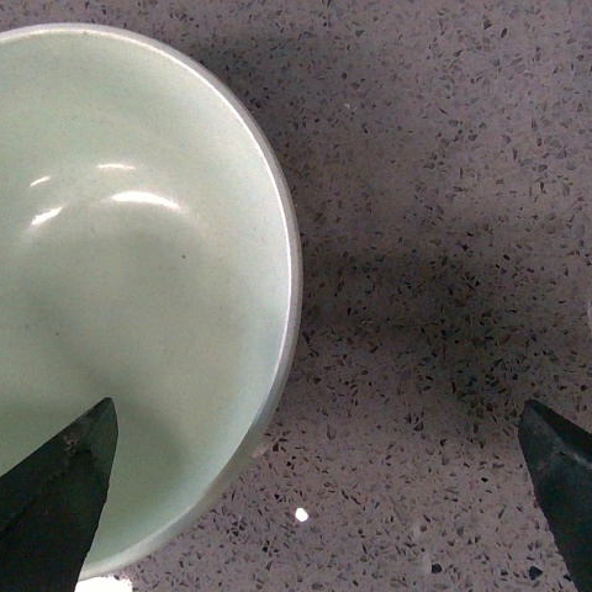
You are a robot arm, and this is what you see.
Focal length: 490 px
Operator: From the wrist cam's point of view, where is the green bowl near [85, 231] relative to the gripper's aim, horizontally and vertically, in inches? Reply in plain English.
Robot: Lining the jaws up with the green bowl requires a translation of 2.8 inches left and 0.2 inches up.
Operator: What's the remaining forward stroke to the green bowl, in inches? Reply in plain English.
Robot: Along the tool axis, the green bowl sits beyond the tool tip by 3.3 inches.
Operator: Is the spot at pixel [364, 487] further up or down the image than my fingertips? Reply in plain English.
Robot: The spot at pixel [364, 487] is further down in the image.
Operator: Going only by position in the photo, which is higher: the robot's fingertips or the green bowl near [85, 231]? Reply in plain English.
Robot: The green bowl near [85, 231] is higher in the photo.
